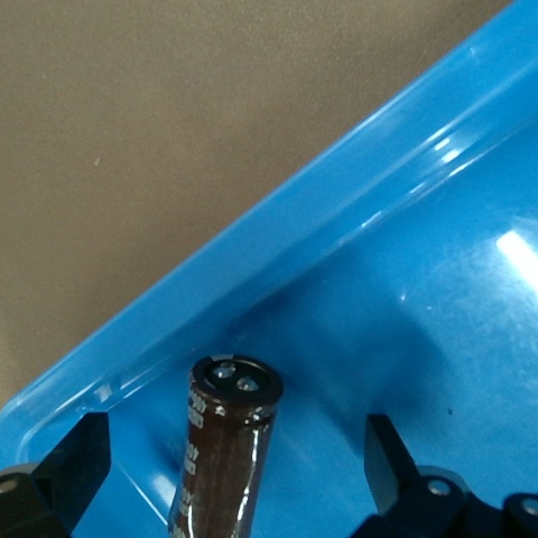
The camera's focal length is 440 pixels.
* **the blue tray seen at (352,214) or the dark brown capacitor nearest fingertips:** the dark brown capacitor
